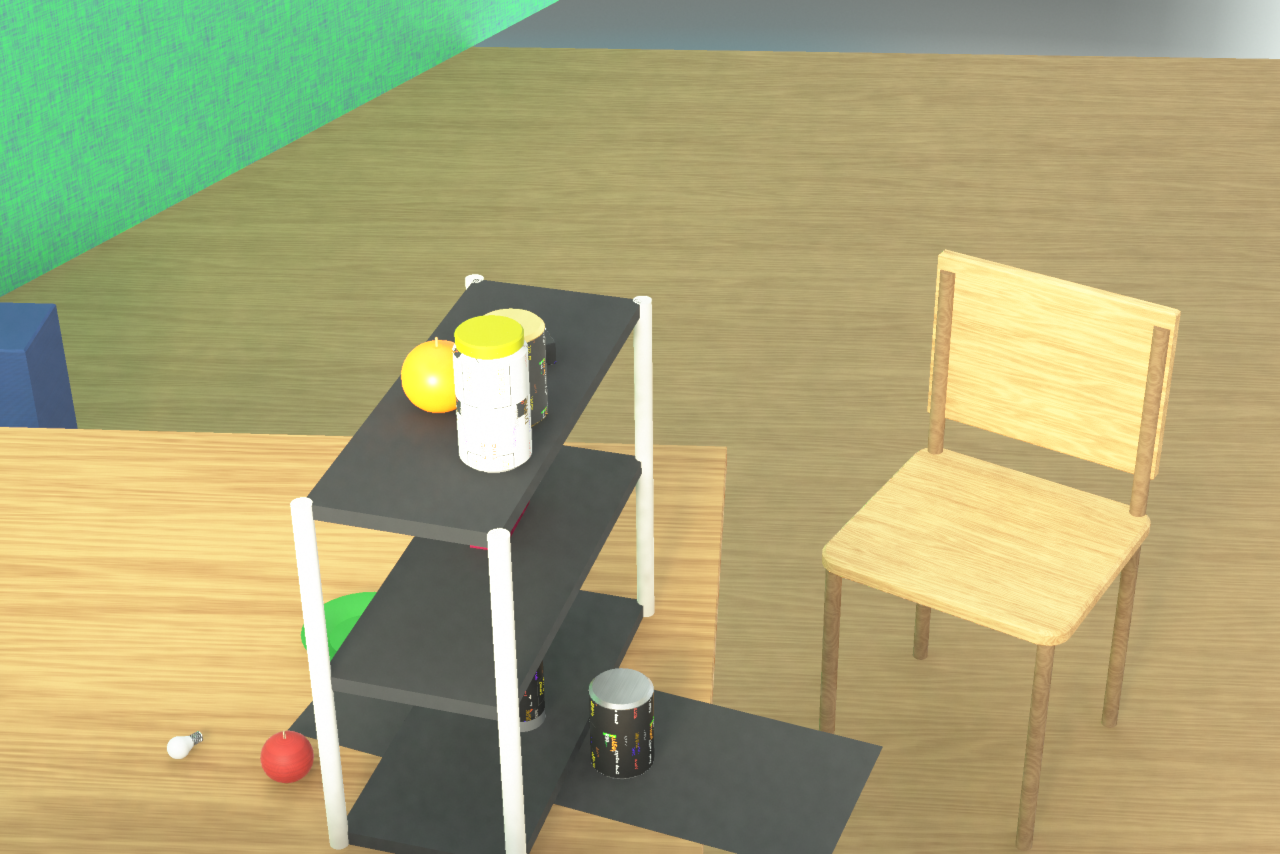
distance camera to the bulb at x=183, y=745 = 2.46m
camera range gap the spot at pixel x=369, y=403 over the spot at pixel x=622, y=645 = 2.22m
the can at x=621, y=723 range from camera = 2.39m
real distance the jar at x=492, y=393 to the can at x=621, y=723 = 0.48m
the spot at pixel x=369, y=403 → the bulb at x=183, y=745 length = 2.42m
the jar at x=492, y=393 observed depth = 2.11m
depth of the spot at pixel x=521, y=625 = 2.30m
